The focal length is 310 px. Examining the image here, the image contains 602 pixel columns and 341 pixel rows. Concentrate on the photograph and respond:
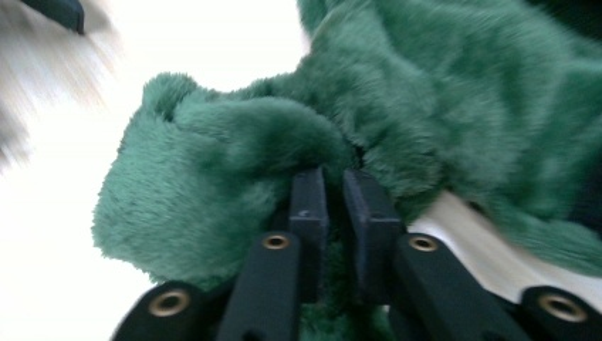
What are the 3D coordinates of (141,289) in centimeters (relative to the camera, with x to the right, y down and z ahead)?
(-6.1, 4.6, 11.8)

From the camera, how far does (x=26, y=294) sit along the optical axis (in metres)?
0.121

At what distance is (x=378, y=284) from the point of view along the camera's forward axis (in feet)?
0.243

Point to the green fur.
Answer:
[426, 91]

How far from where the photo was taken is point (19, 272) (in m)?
0.126

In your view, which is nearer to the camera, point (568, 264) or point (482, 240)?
point (568, 264)

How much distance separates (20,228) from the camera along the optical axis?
0.134 meters

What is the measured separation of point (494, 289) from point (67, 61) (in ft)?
0.793

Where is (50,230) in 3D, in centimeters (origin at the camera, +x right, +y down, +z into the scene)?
(-10.8, 2.6, 13.3)

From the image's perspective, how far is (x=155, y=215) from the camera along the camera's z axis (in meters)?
0.076

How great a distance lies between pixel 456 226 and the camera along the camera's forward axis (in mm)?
115

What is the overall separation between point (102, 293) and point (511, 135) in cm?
15.7

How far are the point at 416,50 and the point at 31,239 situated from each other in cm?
17.8

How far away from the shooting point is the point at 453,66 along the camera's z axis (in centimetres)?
11.2

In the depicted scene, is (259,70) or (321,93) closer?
(321,93)

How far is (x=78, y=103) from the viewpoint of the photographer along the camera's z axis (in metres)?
0.164

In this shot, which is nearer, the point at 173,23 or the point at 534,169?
the point at 534,169

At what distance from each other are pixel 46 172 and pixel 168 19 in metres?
0.110
